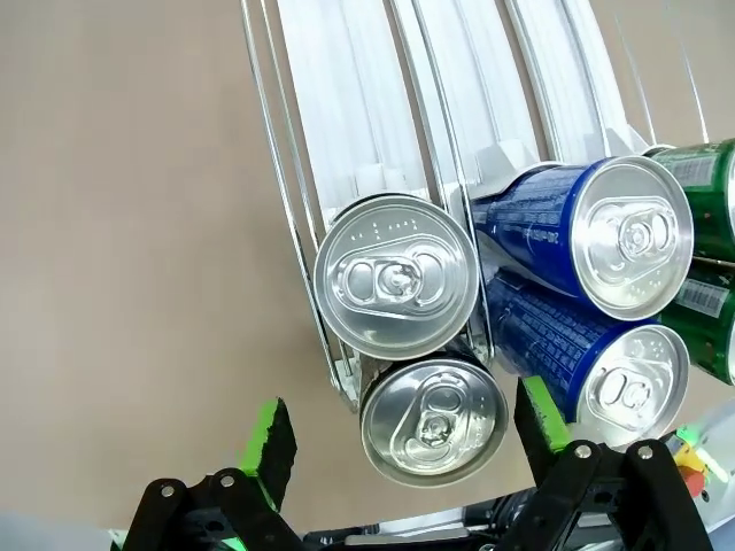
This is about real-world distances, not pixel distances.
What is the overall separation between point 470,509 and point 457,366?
1.327 ft

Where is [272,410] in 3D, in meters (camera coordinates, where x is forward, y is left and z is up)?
(0.133, 0.031, -0.043)

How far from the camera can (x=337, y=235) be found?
125 millimetres

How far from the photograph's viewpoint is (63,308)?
0.846ft

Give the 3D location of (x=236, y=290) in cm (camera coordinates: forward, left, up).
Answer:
(25.6, 8.3, -0.7)

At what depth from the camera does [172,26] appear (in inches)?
8.81

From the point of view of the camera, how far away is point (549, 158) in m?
0.24

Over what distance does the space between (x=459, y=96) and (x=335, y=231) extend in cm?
15.7

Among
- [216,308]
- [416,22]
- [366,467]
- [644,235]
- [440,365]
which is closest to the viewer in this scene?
[644,235]

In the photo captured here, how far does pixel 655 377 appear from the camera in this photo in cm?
11.7

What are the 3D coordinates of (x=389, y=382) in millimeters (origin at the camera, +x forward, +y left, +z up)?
(133, -8, -33)

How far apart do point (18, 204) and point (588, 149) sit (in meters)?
0.42

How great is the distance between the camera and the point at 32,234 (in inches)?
9.75

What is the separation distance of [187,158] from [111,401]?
0.630 ft

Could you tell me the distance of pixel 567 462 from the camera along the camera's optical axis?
8.6 centimetres

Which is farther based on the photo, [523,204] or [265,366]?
[265,366]

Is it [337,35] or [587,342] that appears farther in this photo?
[337,35]

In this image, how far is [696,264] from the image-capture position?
0.496 feet

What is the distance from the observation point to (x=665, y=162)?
153 mm

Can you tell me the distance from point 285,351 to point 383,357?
14.7 cm

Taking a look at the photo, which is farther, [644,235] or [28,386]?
[28,386]

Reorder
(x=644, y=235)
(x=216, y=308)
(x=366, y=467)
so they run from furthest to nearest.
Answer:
(x=366, y=467) > (x=216, y=308) > (x=644, y=235)
